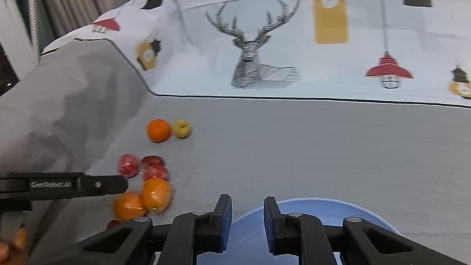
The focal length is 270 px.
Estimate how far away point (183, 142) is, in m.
0.383
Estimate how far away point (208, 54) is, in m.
0.532
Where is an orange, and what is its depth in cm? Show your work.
Location: (156, 195)
Edge pixels: (151, 212), (161, 177)
Size in the image = sqrt((161 - 151)^2 + (212 - 177)^2) = 36 px
Real size: about 4.1 cm
Depth = focal length * real size / size in the image = 270 * 4.1 / 36 = 30.8 cm
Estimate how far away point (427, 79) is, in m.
0.354
